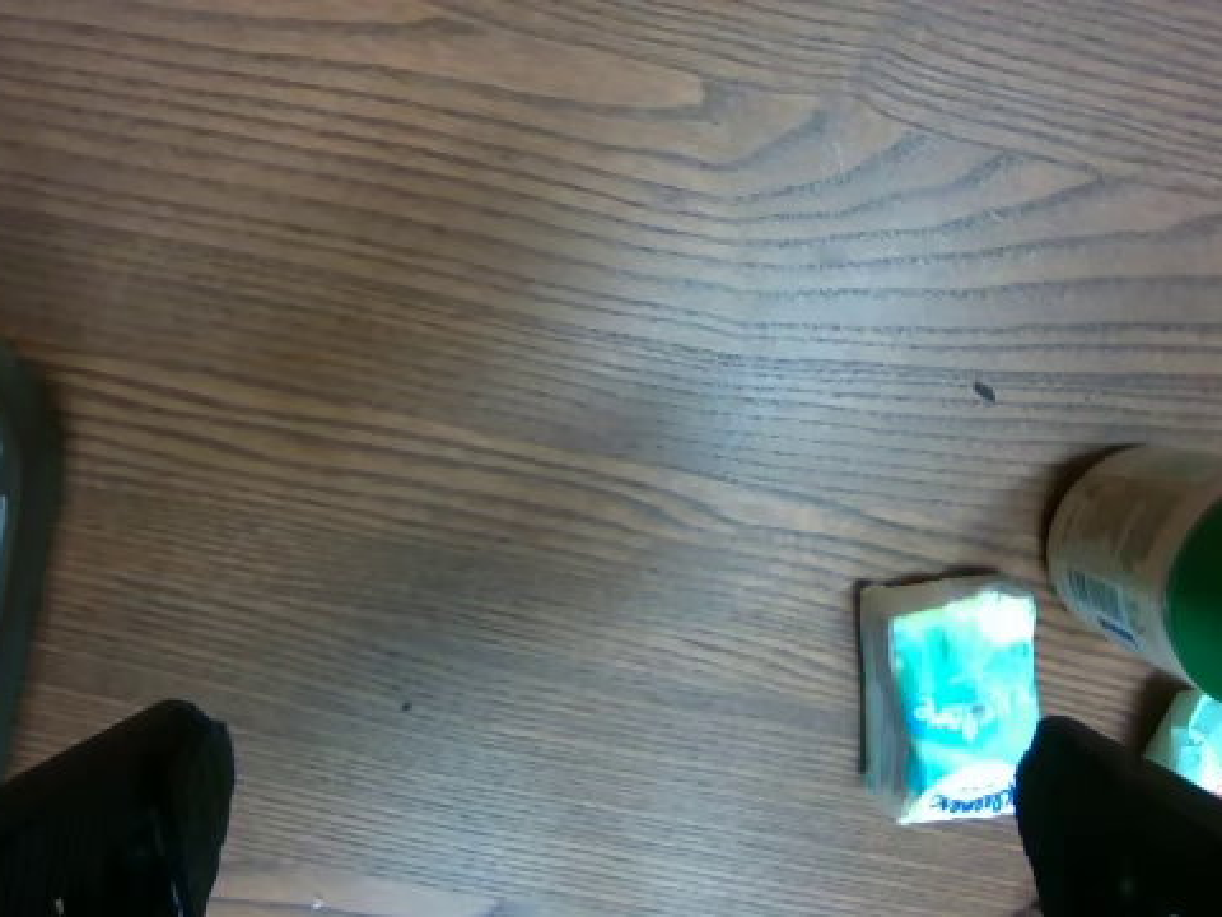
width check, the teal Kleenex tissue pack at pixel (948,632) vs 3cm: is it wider Yes.
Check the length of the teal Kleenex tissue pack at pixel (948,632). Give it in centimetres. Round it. 7cm.
